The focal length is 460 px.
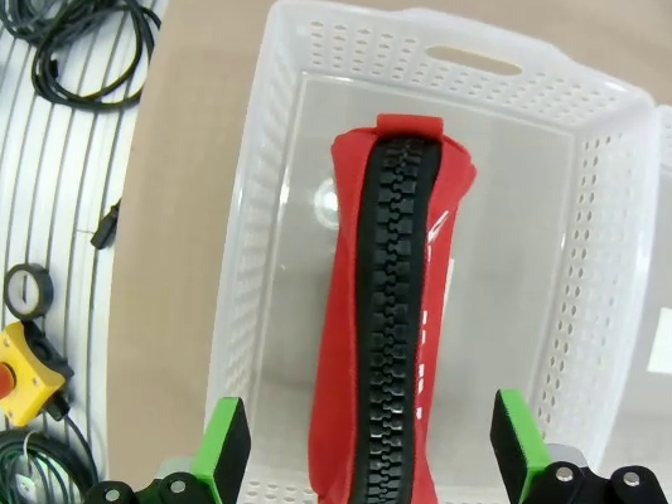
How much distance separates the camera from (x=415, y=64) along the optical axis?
0.242m

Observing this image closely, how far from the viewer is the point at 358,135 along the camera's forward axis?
0.198m

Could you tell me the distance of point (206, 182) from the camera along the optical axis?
278mm

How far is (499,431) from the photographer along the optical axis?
12.0cm

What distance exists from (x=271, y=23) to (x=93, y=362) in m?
0.378

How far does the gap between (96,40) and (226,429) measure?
1.508 feet

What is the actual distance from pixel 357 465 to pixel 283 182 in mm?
168

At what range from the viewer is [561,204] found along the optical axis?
0.920 feet

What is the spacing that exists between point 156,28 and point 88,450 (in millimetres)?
433

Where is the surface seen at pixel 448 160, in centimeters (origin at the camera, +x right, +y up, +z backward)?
(5.0, 4.2, -20.0)

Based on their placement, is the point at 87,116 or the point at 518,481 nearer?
the point at 518,481

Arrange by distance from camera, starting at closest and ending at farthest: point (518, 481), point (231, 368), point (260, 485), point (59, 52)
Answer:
point (518, 481) → point (231, 368) → point (260, 485) → point (59, 52)

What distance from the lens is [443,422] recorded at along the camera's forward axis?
0.282 metres

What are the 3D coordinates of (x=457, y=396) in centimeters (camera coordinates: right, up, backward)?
(7.9, -9.4, -28.2)

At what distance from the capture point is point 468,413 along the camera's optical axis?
282 mm

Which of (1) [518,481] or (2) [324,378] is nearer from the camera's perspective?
(1) [518,481]

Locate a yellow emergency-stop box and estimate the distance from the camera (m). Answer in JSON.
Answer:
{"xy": [14, 369], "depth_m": 0.356}

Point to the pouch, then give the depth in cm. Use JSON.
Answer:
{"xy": [388, 329], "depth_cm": 17.4}

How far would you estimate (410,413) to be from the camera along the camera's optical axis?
0.175m
